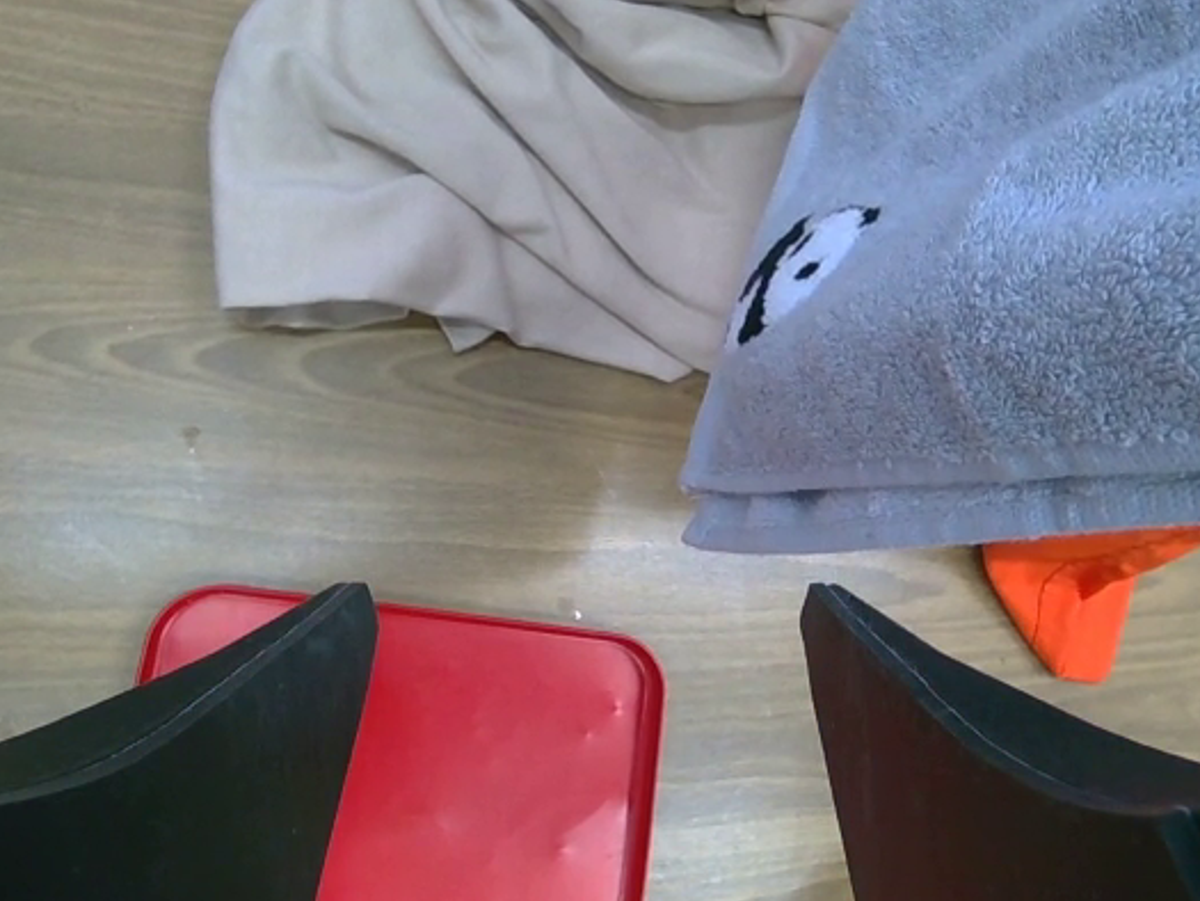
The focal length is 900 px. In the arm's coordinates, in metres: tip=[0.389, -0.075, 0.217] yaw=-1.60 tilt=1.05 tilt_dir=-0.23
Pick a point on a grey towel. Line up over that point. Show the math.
Grey towel: at (1075, 229)
Where the gripper would land: (432, 613)
Gap right in the picture: about 0.058 m
Gap up in the picture: about 0.053 m
Picture right, in the arm's axes = (cos(yaw), sin(yaw)) = (cos(-1.60), sin(-1.60)) = (-0.029, -1.000)
Picture up, in the arm's axes = (-sin(yaw), cos(yaw)) = (1.000, -0.029)
Move = gap right * picture right + gap up * picture up = 0.058 * (-0.029, -1.000) + 0.053 * (1.000, -0.029) = (0.051, -0.060) m
Target = tip + move = (0.389, -0.075) + (0.051, -0.060) = (0.440, -0.135) m
Distance to move = sqrt(0.051^2 + (-0.060)^2) = 0.079 m
Lined up before the move (within 0.02 m)? 0.079 >= 0.02, so no
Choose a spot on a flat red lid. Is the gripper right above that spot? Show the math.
Flat red lid: at (481, 824)
Where the gripper would land: (432, 613)
Gap right in the picture: about 0.021 m
Gap up in the picture: about -0.078 m
Picture right, in the arm's axes = (cos(yaw), sin(yaw)) = (cos(-1.60), sin(-1.60)) = (-0.029, -1.000)
Picture up, in the arm's axes = (-sin(yaw), cos(yaw)) = (1.000, -0.029)
Move = gap right * picture right + gap up * picture up = 0.021 * (-0.029, -1.000) + (-0.078) * (1.000, -0.029) = (-0.079, -0.019) m
Target = tip + move = (0.389, -0.075) + (-0.079, -0.019) = (0.310, -0.094) m
Distance to move = sqrt((-0.079)^2 + (-0.019)^2) = 0.081 m
Lined up (within 0.02 m)? 0.081 >= 0.02, so no
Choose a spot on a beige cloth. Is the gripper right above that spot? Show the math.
Beige cloth: at (481, 140)
Where the gripper would land: (432, 613)
Gap right in the picture: about 0.010 m
Gap up in the picture: about 0.172 m
Picture right, in the arm's axes = (cos(yaw), sin(yaw)) = (cos(-1.60), sin(-1.60)) = (-0.029, -1.000)
Picture up, in the arm's axes = (-sin(yaw), cos(yaw)) = (1.000, -0.029)
Move = gap right * picture right + gap up * picture up = 0.010 * (-0.029, -1.000) + 0.172 * (1.000, -0.029) = (0.172, -0.015) m
Target = tip + move = (0.389, -0.075) + (0.172, -0.015) = (0.561, -0.090) m
Distance to move = sqrt(0.172^2 + (-0.015)^2) = 0.173 m
Lined up (within 0.02 m)? 0.173 >= 0.02, so no
